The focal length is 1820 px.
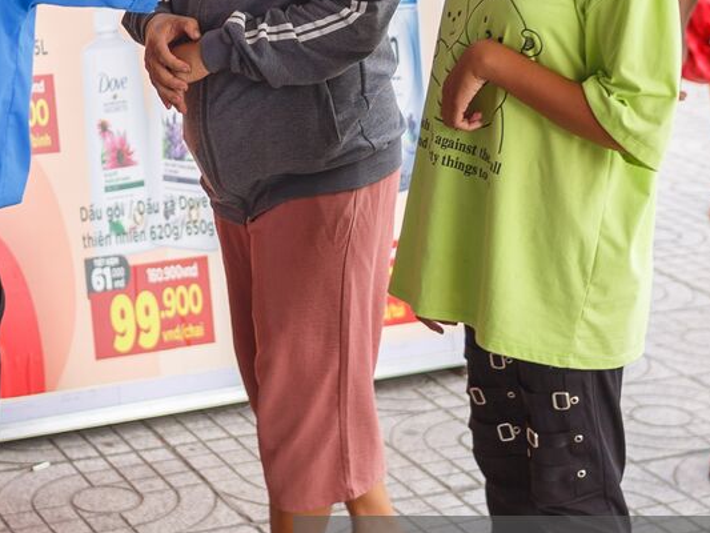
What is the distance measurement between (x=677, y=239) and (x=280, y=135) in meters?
3.18

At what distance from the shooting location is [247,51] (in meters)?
3.15

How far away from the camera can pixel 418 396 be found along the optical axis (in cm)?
492

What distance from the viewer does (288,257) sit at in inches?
132

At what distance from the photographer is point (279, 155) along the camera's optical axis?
3.29m

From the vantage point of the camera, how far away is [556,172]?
3.01 metres

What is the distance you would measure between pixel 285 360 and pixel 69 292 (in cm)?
127

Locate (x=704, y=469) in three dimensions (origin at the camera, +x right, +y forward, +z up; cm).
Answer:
(84, 445, -49)

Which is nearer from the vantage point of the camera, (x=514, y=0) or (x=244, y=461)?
(x=514, y=0)

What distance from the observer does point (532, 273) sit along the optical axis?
9.87 ft

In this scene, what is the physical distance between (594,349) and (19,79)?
1032 millimetres

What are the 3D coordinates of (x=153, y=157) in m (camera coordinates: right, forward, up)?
(-0.51, 4.58, 0.27)

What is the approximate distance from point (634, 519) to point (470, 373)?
3.87 ft

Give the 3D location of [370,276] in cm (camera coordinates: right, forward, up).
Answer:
(3, 343, -2)

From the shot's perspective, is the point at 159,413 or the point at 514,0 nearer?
the point at 514,0

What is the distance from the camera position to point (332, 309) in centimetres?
338

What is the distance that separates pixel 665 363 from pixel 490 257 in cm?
226

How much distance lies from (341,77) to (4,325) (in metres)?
1.51

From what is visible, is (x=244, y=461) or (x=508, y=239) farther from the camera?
(x=244, y=461)

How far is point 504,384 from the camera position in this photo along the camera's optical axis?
3.07 metres

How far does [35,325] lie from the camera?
4.51 metres
